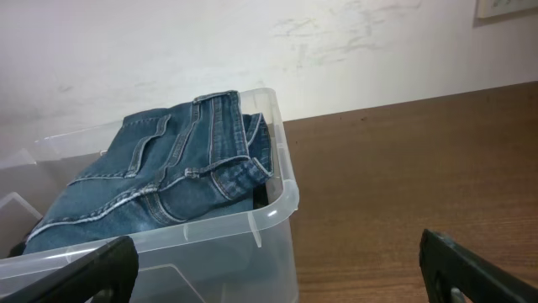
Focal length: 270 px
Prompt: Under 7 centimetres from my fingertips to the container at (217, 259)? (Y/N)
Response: N

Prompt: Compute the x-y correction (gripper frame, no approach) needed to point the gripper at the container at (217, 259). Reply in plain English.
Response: It's 4.1 centimetres to the left and 10.2 centimetres down in the gripper's frame.

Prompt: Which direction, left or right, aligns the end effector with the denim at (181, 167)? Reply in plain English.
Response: Easy: left.

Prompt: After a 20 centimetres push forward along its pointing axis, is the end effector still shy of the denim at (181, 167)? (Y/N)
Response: N

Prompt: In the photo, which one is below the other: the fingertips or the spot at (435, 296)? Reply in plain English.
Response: In the photo, the spot at (435, 296) is below the fingertips.

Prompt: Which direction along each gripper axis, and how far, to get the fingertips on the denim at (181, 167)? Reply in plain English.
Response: The fingertips will meet the denim at (181, 167) after a gripper-frame move of 8.0 centimetres to the left, 4.9 centimetres down and 15.2 centimetres forward.

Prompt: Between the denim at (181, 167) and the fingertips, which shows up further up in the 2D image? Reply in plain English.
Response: The denim at (181, 167) is further up in the 2D image.

